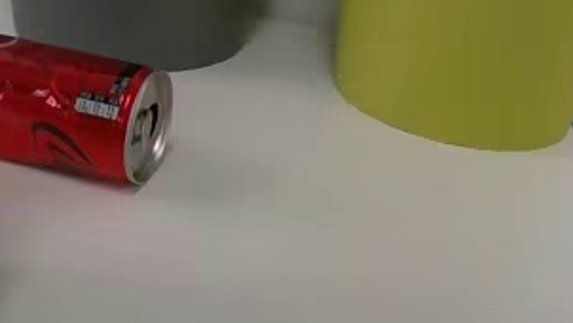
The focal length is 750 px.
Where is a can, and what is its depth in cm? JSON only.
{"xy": [31, 103], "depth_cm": 31.8}
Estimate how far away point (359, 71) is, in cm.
44.9
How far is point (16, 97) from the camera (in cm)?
31.9
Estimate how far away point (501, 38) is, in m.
0.395
